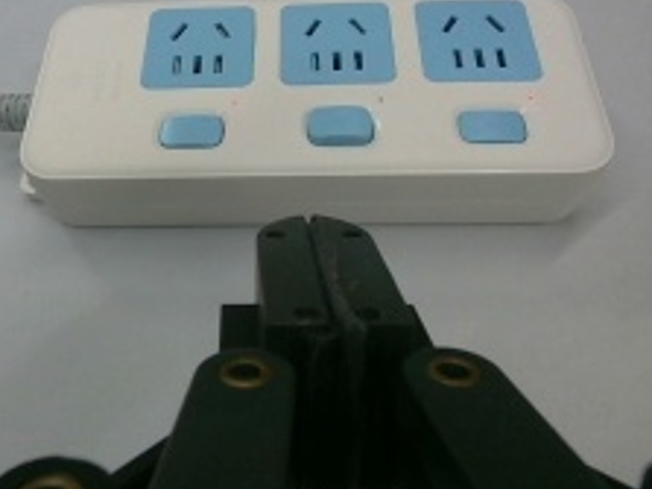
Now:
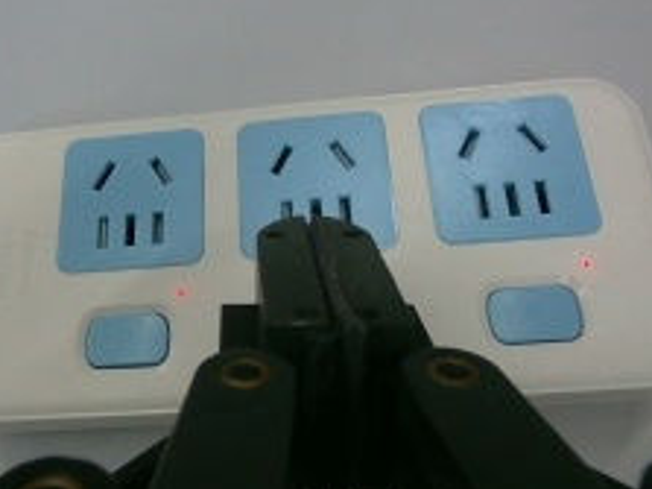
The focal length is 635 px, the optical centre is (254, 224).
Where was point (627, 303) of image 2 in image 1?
[558, 123]
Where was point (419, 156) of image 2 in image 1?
[413, 29]
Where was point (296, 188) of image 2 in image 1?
[323, 45]
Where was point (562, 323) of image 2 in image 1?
[512, 132]
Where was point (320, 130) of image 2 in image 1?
[341, 11]
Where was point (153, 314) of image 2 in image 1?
[212, 115]
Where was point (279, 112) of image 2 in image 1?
[311, 0]
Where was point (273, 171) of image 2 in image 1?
[306, 34]
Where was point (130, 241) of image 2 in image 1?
[197, 71]
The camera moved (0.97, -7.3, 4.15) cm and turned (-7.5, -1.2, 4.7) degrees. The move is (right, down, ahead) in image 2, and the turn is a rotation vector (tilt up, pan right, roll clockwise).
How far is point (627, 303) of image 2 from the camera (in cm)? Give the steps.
Match in image 1: (558, 123)
Lens distortion: small
With the camera's turn undone = (558, 123) rotated by (7.5, 1.2, -4.7) degrees = (572, 7)
Shift in y = 7 - 303 = -296 px
Pixels from centre = 7 - 224 = -217 px
Depth = (focal length · move down - pixels from centre · move ahead) / shift = (635 · (-7.3) - (-217) · 4.15) / (-296) = (-4635.5 - (-900.55)) / (-296) = -3734.95 / (-296) = 12.6 cm
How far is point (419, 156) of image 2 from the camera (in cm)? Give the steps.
Match in image 1: (413, 29)
Lens distortion: small
With the camera's turn undone = (413, 29) rotated by (7.5, 1.2, -4.7) degrees = (415, -82)
Shift in y = -82 - 156 = -238 px
Pixels from centre = -82 - 224 = -306 px
Depth = (focal length · move down - pixels from centre · move ahead) / shift = (635 · (-7.3) - (-306) · 4.15) / (-238) = (-4635.5 - (-1269.9)) / (-238) = -3365.6 / (-238) = 14.1 cm
